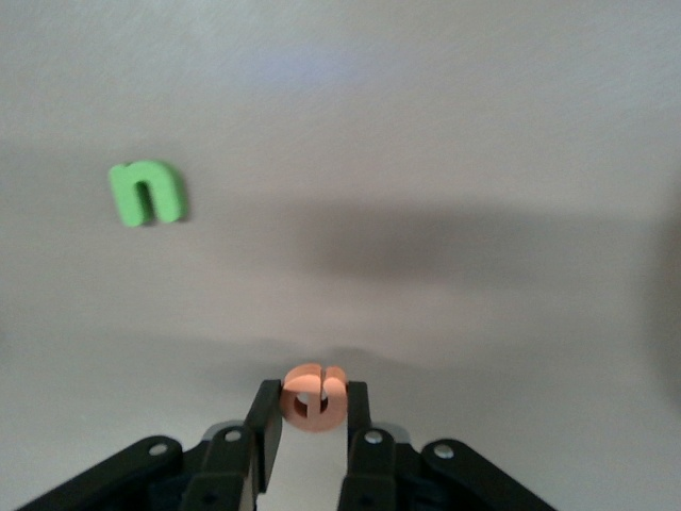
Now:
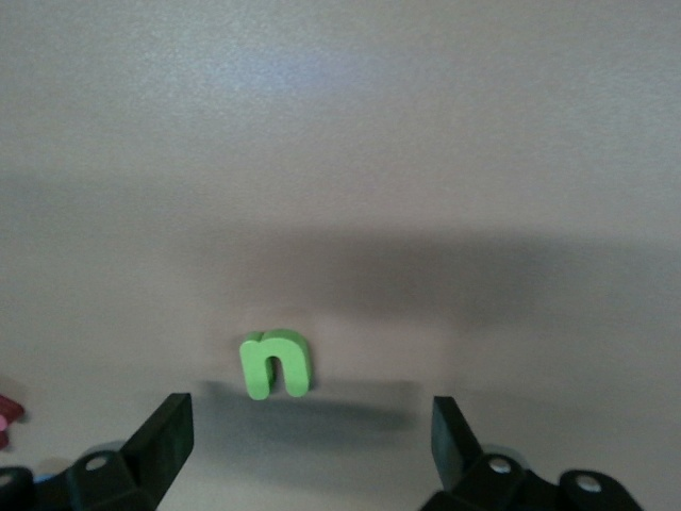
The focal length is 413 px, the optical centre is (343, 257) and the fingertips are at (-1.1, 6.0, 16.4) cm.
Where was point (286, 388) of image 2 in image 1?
[156, 214]
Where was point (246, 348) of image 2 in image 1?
[114, 174]
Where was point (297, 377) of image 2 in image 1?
[165, 201]
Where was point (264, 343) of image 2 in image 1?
[131, 168]
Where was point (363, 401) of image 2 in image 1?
[245, 244]
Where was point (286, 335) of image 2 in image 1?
[154, 163]
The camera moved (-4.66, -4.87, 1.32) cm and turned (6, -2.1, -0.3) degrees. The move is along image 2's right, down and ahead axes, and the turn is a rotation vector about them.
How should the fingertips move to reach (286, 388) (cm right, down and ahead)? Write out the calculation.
Same point in image 1: (156, 214)
Lens distortion: small
With the camera's turn undone = (156, 214) rotated by (-6, 2.1, 0.3) degrees = (175, 257)
Disparity in y = 257 - 388 = -131 px
Pixels from centre = 257 - 257 = 0 px
Depth = (focal length × move down - pixels from centre × move ahead) / disparity = (413 × (-4.87) - 0 × 1.32) / (-131) = (-2011.31 - 0) / (-131) = -2011.31 / (-131) = 15.4 cm
Right of the camera = (x - centre x) × depth / focal length = (286 - 343) × 15.4 / 413 = -2.1 cm
Down from the camera = (y - centre y) × depth / focal length = (388 - 257) × 15.4 / 413 = 4.9 cm
From the fingertips = (right, down, depth) - fingertips = (-2.1, 4.9, 15.4) - (-1.1, 6.0, 16.4) = (-1.0, -1.1, -1.0) cm
Would closing now pinch that exact spot? maybe
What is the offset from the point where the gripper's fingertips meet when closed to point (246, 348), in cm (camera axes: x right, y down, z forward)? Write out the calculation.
Same point in image 1: (114, 174)
Lens distortion: small
With the camera's turn undone = (114, 174) rotated by (-6, 2.1, 0.3) degrees = (137, 218)
Disparity in y = 218 - 348 = -130 px
Pixels from centre = 218 - 257 = -39 px
Depth = (focal length × move down - pixels from centre × move ahead) / disparity = (413 × (-4.87) - (-39) × 1.32) / (-130) = (-2011.31 - (-51.48)) / (-130) = -1959.83 / (-130) = 15.1 cm
Right of the camera = (x - centre x) × depth / focal length = (246 - 343) × 15.1 / 413 = -3.5 cm
Down from the camera = (y - centre y) × depth / focal length = (348 - 257) × 15.1 / 413 = 3.3 cm
From the fingertips = (right, down, depth) - fingertips = (-3.5, 3.3, 15.1) - (-1.1, 6.0, 16.4) = (-2.4, -2.7, -1.3) cm
Would closing now pinch that exact spot? no
